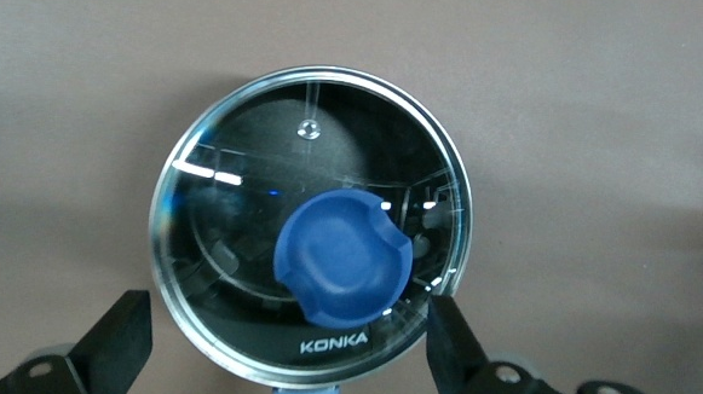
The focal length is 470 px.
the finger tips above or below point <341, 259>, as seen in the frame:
below
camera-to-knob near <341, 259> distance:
8 inches
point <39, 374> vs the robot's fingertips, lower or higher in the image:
lower
